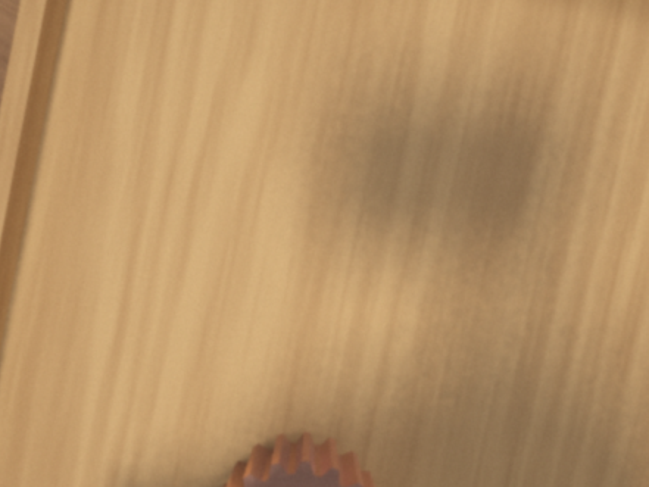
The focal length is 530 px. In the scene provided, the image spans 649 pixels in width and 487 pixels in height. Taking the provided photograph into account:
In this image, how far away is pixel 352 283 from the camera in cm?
15.5

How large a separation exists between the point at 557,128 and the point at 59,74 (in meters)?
0.144

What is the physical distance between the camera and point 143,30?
15.4 centimetres

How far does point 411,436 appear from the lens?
15.4 cm

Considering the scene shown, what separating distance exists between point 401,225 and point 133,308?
0.081 metres

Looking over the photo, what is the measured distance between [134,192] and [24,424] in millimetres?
75

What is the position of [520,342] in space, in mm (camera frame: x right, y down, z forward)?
(57, 29, 155)

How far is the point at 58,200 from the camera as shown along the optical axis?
0.502 feet

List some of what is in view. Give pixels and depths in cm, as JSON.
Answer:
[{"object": "tray", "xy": [374, 259], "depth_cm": 15.5}]

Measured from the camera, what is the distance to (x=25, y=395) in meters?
0.152

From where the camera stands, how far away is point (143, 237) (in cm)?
15.4

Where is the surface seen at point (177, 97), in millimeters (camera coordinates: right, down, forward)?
(-42, -41, 154)

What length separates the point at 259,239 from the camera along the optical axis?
0.154 meters

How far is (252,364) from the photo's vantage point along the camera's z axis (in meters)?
0.154
